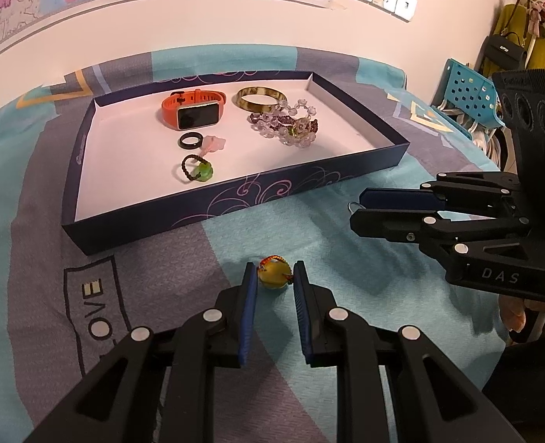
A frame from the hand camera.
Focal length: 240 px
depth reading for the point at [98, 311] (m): 0.103
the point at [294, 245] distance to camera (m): 0.155
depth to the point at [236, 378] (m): 0.101
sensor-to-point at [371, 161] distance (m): 0.199
